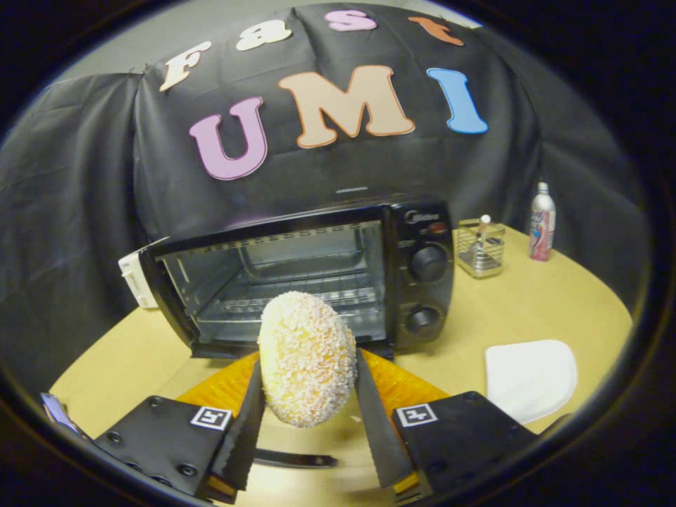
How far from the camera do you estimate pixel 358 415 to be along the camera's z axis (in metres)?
0.175

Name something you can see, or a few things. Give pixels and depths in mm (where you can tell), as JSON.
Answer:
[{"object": "table", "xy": [534, 303]}, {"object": "toaster oven", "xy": [309, 278], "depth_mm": 409}, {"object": "food", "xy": [306, 359], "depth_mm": 99}]

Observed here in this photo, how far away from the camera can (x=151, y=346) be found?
0.919 ft

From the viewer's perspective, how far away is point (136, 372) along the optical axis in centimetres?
21.3

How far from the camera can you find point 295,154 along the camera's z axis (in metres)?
0.619

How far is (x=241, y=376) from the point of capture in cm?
9.4

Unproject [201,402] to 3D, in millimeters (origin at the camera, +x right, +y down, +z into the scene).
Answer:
(-55, 71, 63)

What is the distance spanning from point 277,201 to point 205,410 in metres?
0.697

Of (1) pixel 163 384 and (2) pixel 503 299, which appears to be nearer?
(1) pixel 163 384

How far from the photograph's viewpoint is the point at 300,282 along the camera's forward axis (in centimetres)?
40.5

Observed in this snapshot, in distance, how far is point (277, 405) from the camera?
0.280 ft

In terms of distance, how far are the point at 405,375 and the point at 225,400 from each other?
0.284 feet

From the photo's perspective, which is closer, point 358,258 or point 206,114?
point 358,258

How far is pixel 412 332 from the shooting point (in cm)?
22.0

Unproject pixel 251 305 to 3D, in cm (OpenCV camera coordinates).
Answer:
(-13.5, 9.3, 33.4)

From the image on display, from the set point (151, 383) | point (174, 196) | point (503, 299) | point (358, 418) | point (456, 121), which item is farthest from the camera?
point (174, 196)

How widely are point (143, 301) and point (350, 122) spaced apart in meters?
0.779

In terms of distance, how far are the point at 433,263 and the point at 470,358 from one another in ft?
0.532
